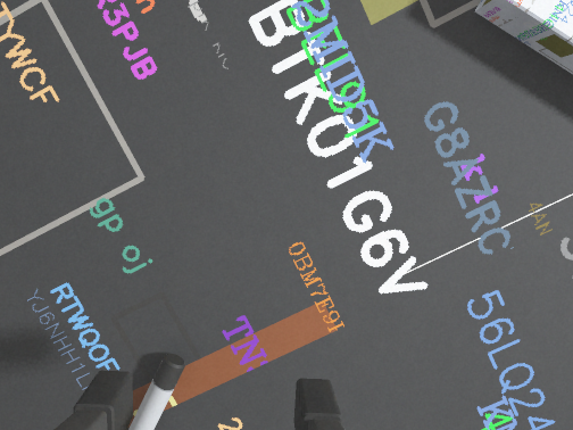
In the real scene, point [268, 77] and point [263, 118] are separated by 0.6in, point to point.
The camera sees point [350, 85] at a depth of 7.5in.
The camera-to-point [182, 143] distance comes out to 7.5in.
